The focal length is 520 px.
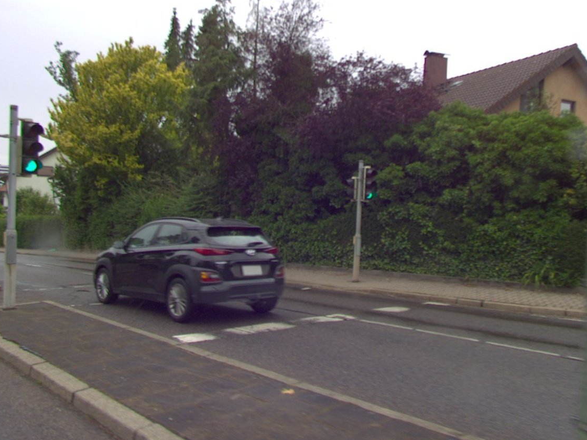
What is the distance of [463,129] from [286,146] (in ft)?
21.7

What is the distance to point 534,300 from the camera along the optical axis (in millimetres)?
9995

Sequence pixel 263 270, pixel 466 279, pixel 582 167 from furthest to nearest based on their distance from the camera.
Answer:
pixel 466 279, pixel 582 167, pixel 263 270

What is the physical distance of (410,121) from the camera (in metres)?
14.6

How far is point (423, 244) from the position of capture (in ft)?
44.1

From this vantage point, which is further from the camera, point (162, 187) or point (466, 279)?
point (162, 187)

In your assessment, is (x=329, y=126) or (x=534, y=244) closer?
(x=534, y=244)

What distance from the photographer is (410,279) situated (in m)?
13.3

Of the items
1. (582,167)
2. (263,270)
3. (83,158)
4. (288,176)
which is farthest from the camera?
(83,158)

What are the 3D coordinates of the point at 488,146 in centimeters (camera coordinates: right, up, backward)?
(470, 173, -1256)

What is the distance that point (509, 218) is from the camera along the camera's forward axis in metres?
12.2

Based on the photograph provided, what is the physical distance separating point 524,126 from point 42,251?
30366 mm

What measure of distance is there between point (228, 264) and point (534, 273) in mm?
7839

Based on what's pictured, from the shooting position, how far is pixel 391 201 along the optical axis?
48.2ft

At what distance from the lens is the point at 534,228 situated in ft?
38.2

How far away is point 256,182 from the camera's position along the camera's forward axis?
60.8 ft

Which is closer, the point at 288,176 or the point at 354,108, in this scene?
the point at 354,108

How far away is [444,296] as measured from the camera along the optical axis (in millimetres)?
10782

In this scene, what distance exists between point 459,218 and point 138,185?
60.0 ft

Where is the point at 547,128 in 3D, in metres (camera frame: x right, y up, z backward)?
(5.74, 2.02, -11.77)

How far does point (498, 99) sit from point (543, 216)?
1075 cm

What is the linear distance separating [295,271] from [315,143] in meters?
10.3

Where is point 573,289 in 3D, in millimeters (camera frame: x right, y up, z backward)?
(5918, -1427, -11028)
